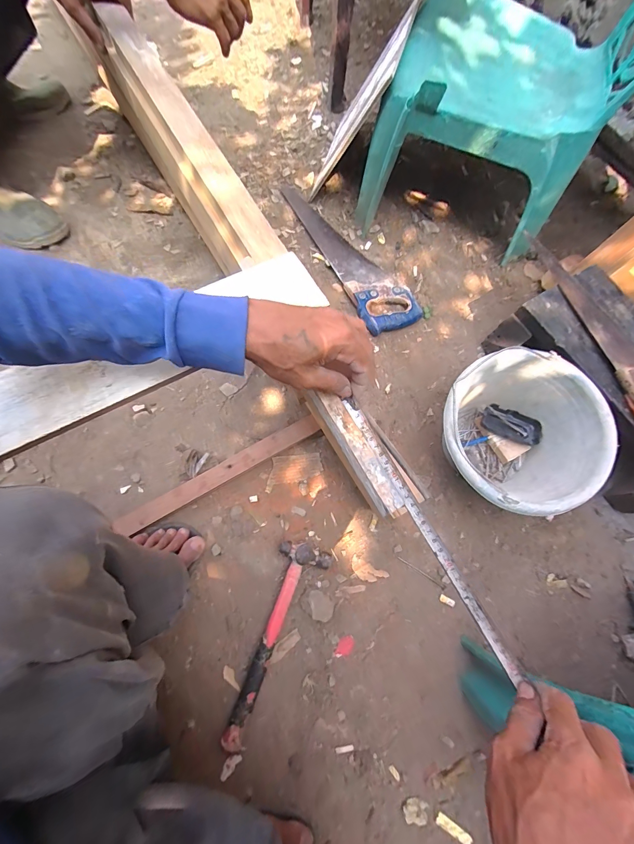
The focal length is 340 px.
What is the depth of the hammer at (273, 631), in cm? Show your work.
Edge pixels: (316, 548), (221, 747)
Real size across the line of sight ≈ 37.4 cm
Apparent size = √((316 - 221)² + (747 - 548)²) = 221 px
Distance from the camera = focal length × real size / apparent size = 340 × 37.4 / 221 = 57.5 cm
